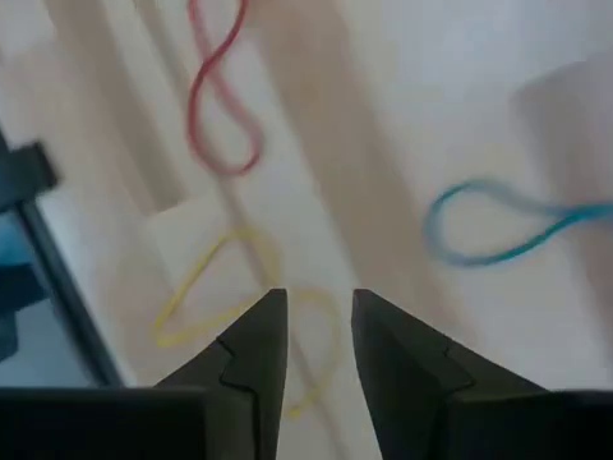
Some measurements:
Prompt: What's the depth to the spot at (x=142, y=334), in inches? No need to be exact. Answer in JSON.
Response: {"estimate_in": 9}

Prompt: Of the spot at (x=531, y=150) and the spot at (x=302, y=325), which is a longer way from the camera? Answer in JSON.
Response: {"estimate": "spot at (x=302, y=325)"}

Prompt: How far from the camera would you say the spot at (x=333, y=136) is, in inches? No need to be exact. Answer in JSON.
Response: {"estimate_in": 7}

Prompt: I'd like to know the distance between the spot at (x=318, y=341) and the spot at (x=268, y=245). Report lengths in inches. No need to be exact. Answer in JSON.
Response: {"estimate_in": 2}

